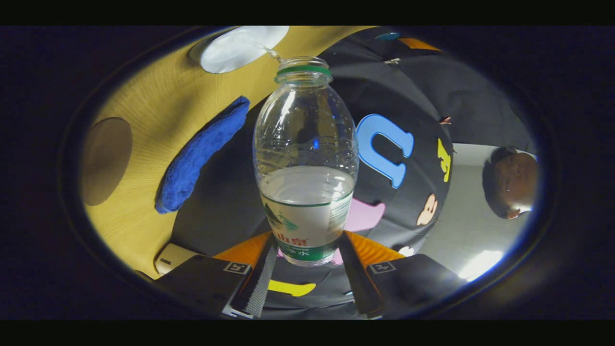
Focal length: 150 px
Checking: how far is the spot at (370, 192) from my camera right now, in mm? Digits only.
511

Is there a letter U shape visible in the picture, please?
Yes, there is a light blue letter U.

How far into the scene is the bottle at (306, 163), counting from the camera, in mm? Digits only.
79

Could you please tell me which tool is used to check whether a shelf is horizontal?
A spirit level

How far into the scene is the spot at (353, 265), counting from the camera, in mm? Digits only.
88

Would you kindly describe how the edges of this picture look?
Dark, with a rounded fisheye border.

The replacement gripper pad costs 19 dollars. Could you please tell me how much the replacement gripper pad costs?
19 dollars

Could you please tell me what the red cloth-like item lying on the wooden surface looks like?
It's actually blue, and looks soft.

